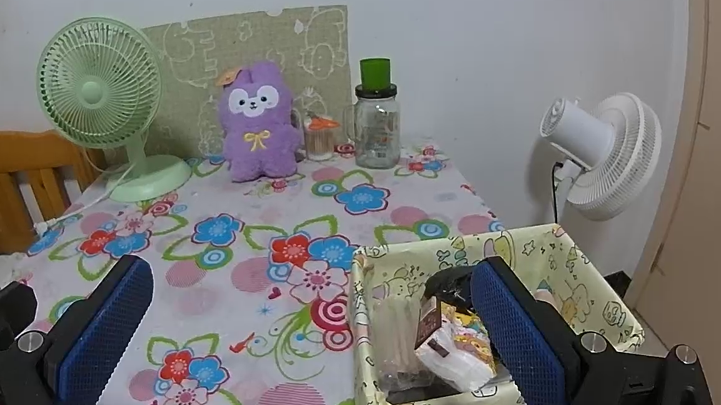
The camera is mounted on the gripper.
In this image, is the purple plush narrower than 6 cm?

Nope.

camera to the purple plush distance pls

65.7 cm.

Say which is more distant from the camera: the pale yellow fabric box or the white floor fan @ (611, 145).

The white floor fan.

